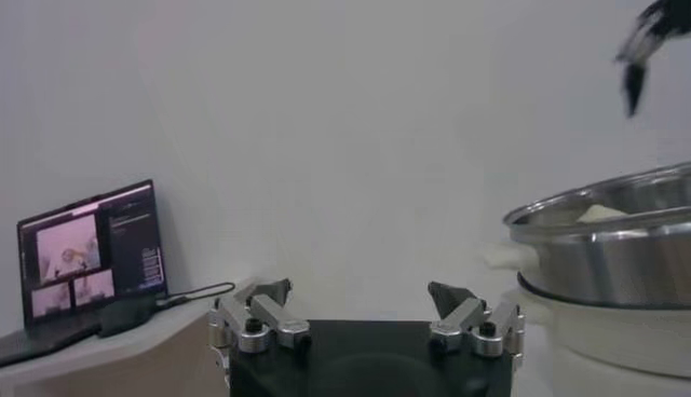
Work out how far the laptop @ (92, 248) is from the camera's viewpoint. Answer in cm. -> Approx. 78.3 centimetres
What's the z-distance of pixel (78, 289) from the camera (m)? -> Approx. 0.776 metres
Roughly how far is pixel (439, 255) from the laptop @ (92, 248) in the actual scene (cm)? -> Approx. 75.4 centimetres
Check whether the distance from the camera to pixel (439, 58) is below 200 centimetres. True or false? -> True
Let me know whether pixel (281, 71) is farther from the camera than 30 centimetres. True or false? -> True
